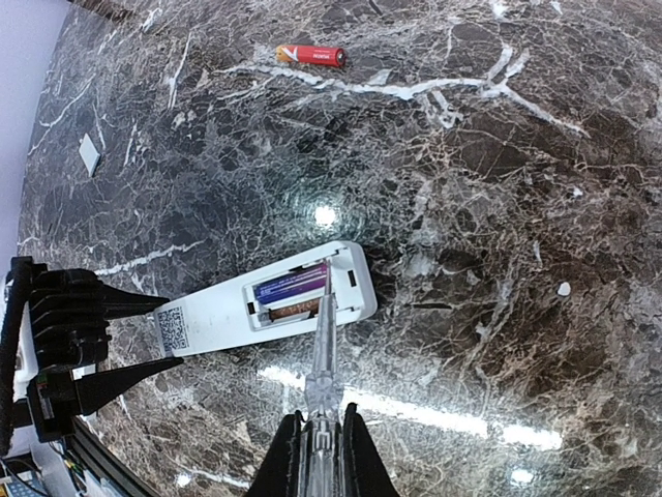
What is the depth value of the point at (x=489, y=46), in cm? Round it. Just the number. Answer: 14
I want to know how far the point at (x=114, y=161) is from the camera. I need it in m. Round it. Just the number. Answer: 0.29
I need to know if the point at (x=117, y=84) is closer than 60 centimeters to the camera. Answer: yes
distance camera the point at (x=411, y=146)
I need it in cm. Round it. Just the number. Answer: 16
